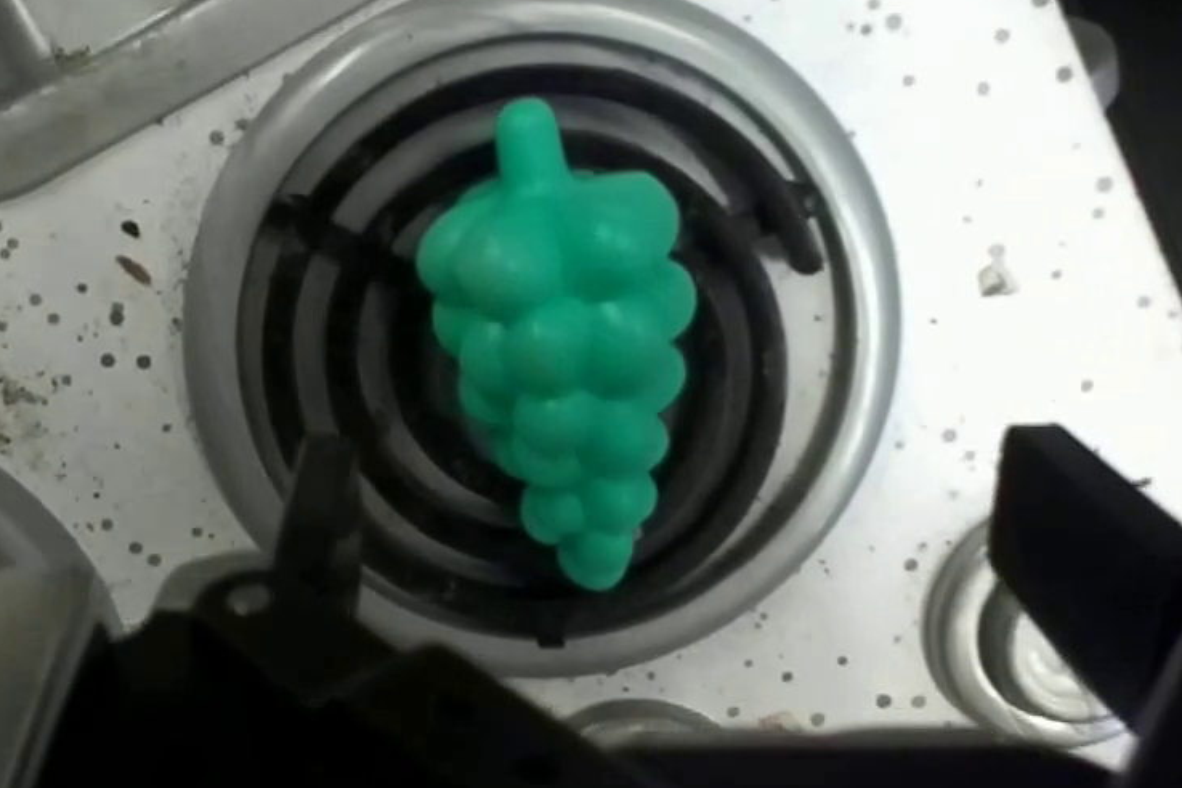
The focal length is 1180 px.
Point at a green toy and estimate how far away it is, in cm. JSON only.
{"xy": [566, 300], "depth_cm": 18.4}
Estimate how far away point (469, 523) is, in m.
0.227
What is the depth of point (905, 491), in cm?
24.4
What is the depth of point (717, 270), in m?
0.221
